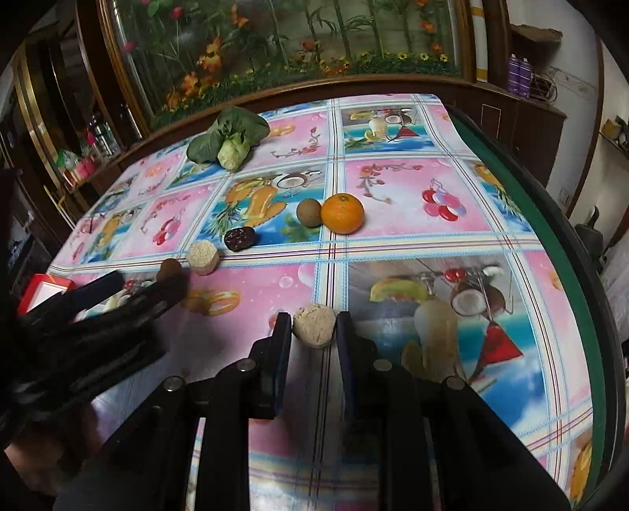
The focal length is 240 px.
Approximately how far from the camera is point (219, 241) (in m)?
0.205

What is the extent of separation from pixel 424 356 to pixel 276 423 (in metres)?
0.085

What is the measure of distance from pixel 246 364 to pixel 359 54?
4.006ft

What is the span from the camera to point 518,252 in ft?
0.442

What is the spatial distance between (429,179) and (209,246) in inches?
8.28

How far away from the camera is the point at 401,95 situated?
0.318 m

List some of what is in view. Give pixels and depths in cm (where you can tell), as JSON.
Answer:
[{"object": "flower display", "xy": [275, 47]}, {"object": "brown kiwi-like fruit", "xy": [309, 212], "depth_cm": 18.3}, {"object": "leafy green vegetable", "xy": [226, 138], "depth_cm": 28.4}, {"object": "orange", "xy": [342, 213], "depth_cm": 16.6}]

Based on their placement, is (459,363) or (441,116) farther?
(441,116)

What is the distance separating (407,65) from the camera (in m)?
0.769

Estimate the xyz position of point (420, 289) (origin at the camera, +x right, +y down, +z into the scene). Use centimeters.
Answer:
(6.7, 1.9, 13.8)

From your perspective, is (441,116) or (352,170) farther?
(441,116)

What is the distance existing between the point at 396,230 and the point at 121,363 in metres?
0.187

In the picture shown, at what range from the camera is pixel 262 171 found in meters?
0.278

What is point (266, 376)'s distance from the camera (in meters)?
0.070

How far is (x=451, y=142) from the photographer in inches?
10.22

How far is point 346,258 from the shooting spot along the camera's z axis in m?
0.165

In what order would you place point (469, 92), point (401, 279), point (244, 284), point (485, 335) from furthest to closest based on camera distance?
1. point (469, 92)
2. point (244, 284)
3. point (401, 279)
4. point (485, 335)

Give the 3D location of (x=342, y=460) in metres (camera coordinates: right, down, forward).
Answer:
(0.015, 0.095, 0.085)
